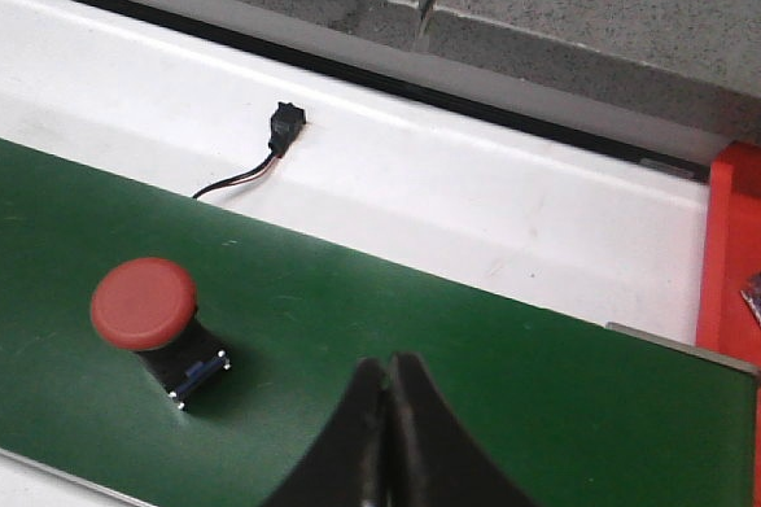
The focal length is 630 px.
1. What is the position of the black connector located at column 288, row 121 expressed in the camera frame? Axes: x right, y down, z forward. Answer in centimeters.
(-7.4, -8.1, 45.3)
